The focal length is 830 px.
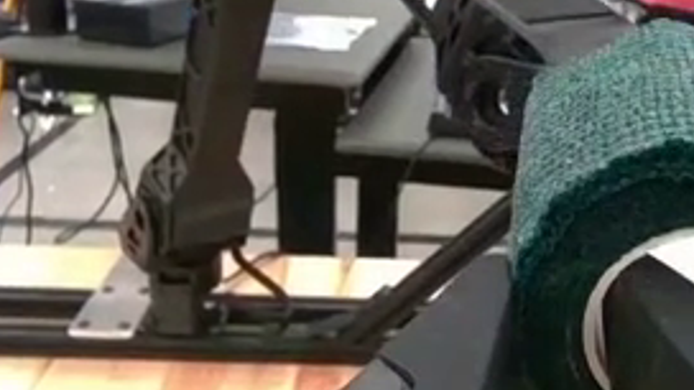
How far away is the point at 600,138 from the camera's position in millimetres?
93

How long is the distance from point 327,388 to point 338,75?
45.5 cm

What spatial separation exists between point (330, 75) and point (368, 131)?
9.0cm

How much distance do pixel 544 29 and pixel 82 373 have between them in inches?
20.13

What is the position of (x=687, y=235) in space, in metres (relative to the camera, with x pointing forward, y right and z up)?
(0.088, 0.038, -0.005)

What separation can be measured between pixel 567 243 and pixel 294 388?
0.584 m

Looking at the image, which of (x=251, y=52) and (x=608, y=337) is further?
(x=251, y=52)

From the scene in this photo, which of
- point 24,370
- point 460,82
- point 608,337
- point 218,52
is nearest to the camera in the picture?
point 608,337

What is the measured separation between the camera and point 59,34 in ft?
3.695

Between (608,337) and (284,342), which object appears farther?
(284,342)

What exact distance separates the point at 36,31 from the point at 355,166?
45.1 cm

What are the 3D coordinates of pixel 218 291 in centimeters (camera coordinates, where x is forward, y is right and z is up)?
(76.0, -10.9, -8.4)

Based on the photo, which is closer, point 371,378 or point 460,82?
point 371,378

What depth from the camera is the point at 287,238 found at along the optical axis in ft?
3.635

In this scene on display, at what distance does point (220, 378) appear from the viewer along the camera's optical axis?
2.198 feet

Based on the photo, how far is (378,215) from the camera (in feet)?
3.526

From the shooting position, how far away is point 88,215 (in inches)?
116.46

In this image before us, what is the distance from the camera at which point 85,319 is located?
70.6cm

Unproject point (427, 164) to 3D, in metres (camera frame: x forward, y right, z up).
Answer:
(0.997, 0.100, 0.037)

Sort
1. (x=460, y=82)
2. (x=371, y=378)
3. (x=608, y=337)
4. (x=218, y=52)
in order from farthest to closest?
1. (x=218, y=52)
2. (x=460, y=82)
3. (x=608, y=337)
4. (x=371, y=378)

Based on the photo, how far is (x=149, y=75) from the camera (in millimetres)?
1026

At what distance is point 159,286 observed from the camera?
0.680 metres

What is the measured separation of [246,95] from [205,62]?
3.8 centimetres
